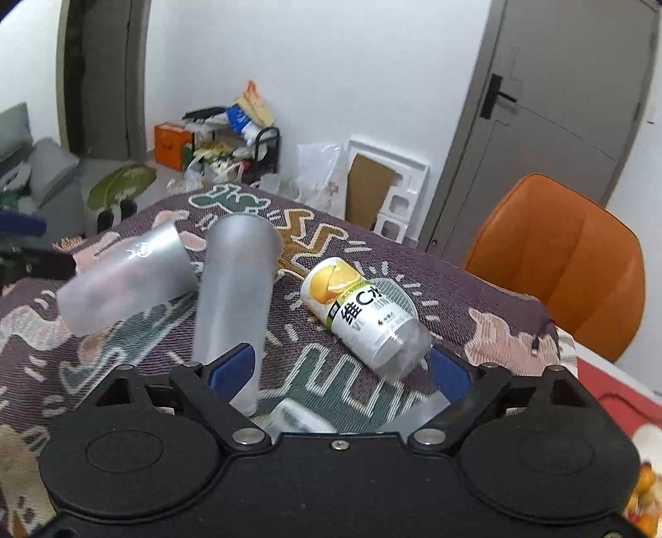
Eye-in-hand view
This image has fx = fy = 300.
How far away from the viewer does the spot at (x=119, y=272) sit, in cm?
Approx. 23.5 cm
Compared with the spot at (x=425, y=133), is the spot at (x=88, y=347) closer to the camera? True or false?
True
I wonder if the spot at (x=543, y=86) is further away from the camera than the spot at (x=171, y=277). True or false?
True
